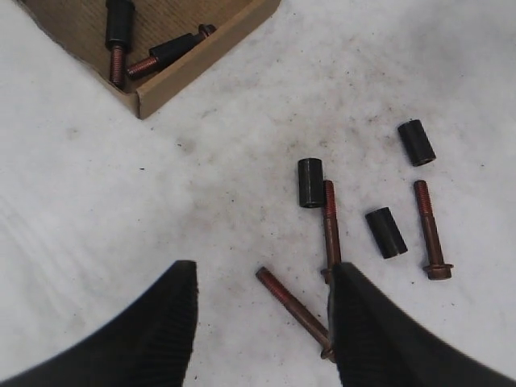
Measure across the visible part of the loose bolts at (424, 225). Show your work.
True span ≈ 6.7 cm
Endpoints: (414, 192), (442, 279)
Span in the image = √((442 − 414)² + (279 − 192)²) = 91 px
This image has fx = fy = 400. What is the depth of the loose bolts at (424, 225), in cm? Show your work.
Distance = focal length × true span ÷ span in the image = 400 × 6.7 ÷ 91 = 29.5 cm
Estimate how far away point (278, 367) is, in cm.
25.1
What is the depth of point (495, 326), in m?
0.286
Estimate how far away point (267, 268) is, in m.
0.269
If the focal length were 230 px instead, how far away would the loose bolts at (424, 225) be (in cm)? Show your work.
Distance = focal length × true span ÷ span in the image = 230 × 6.7 ÷ 91 = 16.9 cm
